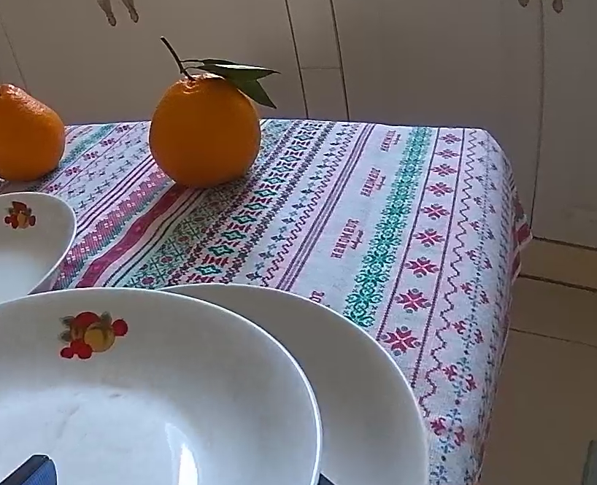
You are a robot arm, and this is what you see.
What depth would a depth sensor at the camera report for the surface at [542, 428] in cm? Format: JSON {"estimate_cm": 80.7}
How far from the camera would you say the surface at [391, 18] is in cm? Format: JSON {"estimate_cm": 92.6}
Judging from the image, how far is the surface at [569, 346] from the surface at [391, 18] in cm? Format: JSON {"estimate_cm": 67.1}
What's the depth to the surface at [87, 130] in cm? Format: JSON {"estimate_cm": 53.6}
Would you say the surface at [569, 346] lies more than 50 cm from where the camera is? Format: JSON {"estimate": true}
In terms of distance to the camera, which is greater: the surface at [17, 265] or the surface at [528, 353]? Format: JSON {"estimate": "surface at [528, 353]"}
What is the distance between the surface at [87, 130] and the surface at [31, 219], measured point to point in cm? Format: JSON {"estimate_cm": 21.3}
